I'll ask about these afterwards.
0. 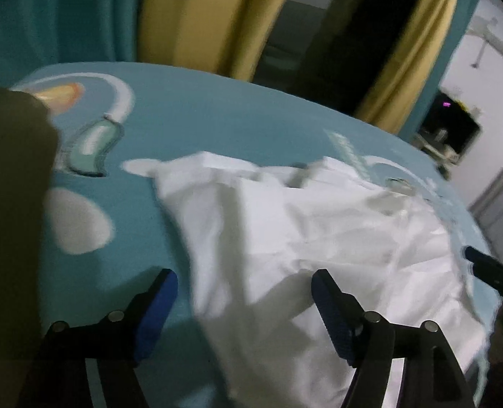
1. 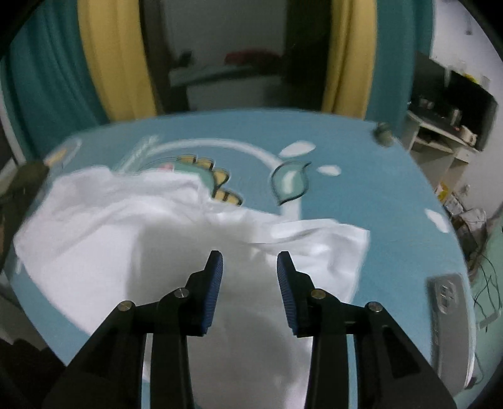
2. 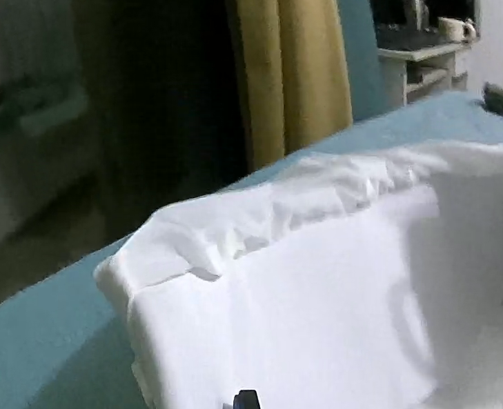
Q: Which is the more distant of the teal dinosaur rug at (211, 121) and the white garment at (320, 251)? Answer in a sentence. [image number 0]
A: Checking the teal dinosaur rug at (211, 121) against the white garment at (320, 251), the farther from the camera turns out to be the teal dinosaur rug.
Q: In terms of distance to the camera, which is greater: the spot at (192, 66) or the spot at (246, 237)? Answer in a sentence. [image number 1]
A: Between the spot at (192, 66) and the spot at (246, 237), the one lying at greater depth is the spot at (192, 66).
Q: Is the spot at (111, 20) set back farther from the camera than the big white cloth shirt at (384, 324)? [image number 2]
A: yes
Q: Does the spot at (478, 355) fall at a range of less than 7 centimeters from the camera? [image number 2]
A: no
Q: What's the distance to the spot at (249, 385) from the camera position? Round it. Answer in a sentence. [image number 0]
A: From where the picture was taken, the spot at (249, 385) is about 8 centimeters away.
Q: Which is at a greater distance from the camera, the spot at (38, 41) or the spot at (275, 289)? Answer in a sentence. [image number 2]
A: Ranking the spot at (38, 41) and the spot at (275, 289) by depth, the farther comes out as the spot at (38, 41).
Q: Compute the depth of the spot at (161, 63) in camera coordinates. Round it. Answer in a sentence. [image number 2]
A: The camera is separated from the spot at (161, 63) by 91 centimeters.
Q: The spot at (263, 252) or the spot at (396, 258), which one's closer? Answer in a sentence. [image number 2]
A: In the comparison between the spot at (396, 258) and the spot at (263, 252), the closer to the camera is the spot at (263, 252).
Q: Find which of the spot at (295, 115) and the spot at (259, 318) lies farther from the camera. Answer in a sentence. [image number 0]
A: Of the pair the spot at (295, 115) and the spot at (259, 318), the one farther out is the spot at (295, 115).
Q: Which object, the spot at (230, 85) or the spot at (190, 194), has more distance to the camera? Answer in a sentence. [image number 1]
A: Of the spot at (230, 85) and the spot at (190, 194), the camera is farther from the spot at (230, 85).
